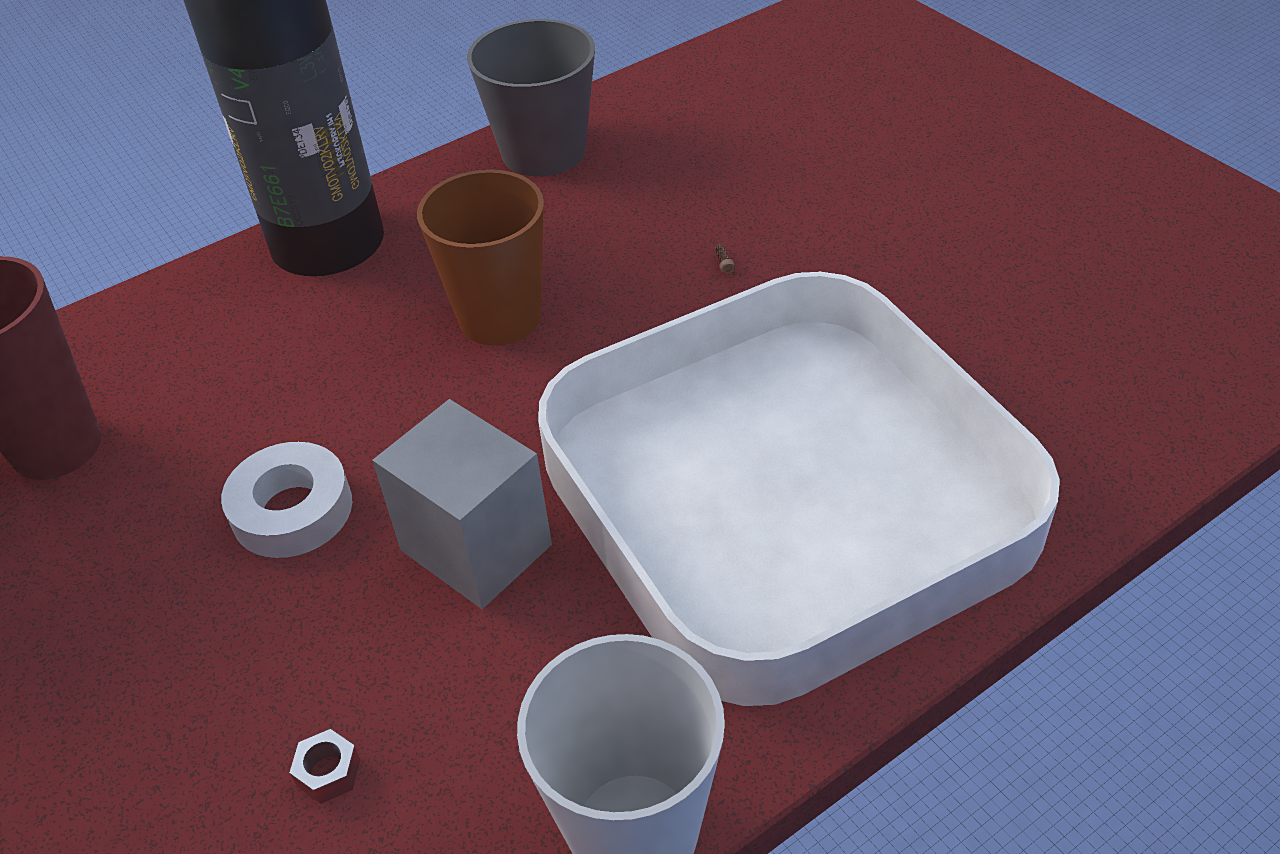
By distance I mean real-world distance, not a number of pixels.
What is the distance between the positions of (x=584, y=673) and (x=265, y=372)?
344 millimetres

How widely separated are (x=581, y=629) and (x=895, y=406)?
0.22m

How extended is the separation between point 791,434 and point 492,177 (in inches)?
9.12

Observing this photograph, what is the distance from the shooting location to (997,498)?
64.6 centimetres

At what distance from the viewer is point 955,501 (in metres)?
0.65

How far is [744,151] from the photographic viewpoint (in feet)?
2.87

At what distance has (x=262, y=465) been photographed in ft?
2.19

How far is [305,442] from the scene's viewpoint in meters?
0.68

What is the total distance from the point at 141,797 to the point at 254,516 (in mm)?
149

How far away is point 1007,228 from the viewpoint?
0.80m

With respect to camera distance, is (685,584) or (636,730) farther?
(685,584)

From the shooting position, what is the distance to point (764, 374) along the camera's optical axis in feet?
2.35

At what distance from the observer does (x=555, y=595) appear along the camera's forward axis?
622 mm

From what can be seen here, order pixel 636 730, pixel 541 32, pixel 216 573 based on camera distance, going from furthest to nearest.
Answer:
pixel 541 32, pixel 216 573, pixel 636 730

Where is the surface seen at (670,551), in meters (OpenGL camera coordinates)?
(0.016, -0.063, -0.633)

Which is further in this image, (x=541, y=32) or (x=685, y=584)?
(x=541, y=32)

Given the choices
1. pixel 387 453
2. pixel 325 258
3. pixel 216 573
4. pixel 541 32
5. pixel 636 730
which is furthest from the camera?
pixel 541 32

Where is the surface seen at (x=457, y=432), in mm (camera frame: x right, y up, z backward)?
(-89, -3, -604)

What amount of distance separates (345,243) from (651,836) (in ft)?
1.54

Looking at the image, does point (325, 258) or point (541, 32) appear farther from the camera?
point (541, 32)

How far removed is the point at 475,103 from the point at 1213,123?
149.4cm

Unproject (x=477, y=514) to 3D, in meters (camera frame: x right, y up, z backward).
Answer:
(-0.075, -0.041, -0.576)

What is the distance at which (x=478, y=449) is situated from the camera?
596mm
